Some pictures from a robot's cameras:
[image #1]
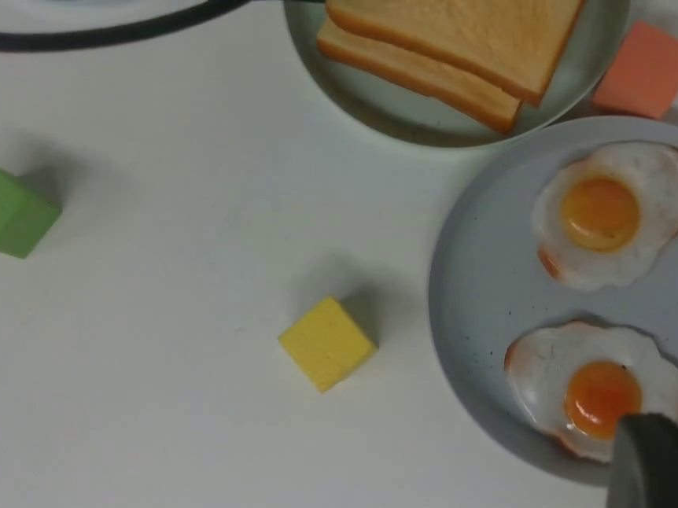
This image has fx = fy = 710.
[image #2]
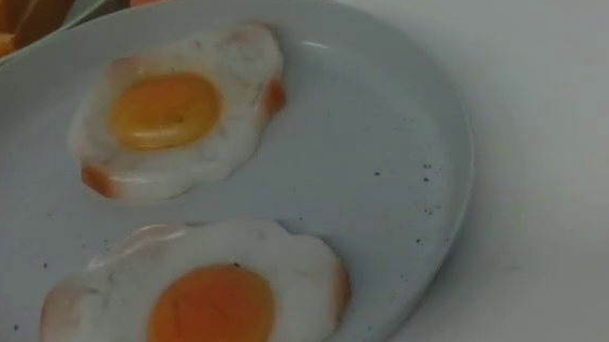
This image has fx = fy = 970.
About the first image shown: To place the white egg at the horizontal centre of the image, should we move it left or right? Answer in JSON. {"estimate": "left"}
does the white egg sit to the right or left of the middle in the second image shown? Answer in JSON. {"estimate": "left"}
